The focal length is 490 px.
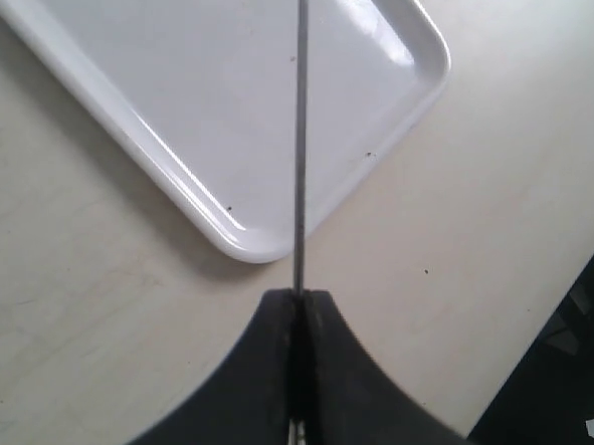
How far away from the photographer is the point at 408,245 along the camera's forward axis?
0.975ft

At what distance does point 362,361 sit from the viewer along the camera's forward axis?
0.086m

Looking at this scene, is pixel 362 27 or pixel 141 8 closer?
pixel 141 8

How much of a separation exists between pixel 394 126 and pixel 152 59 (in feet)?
0.469

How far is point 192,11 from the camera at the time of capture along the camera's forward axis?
0.833 ft

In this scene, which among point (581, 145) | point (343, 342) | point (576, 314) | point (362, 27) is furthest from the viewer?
point (576, 314)

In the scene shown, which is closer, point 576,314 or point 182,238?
point 182,238

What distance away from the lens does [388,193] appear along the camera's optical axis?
294 mm

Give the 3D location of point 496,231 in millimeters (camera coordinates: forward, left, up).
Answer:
(324, -129, -6)

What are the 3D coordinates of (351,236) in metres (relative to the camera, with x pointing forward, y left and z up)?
(0.282, -0.031, -0.008)

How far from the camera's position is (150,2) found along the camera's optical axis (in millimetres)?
246

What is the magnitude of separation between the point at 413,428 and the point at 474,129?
29.0 cm

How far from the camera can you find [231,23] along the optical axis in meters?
0.262

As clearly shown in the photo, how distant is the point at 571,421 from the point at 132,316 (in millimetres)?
399

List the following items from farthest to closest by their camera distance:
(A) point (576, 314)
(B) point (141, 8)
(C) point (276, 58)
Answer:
(A) point (576, 314) → (C) point (276, 58) → (B) point (141, 8)

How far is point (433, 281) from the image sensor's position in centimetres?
30.2

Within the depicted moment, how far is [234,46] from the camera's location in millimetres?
262

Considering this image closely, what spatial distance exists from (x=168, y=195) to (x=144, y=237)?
0.076 feet

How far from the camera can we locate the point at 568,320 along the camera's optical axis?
19.62 inches

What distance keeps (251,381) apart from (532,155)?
321mm

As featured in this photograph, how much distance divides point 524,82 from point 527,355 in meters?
0.184

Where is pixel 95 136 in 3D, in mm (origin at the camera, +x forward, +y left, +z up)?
(233, 95, 41)

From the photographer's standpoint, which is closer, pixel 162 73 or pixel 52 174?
pixel 52 174
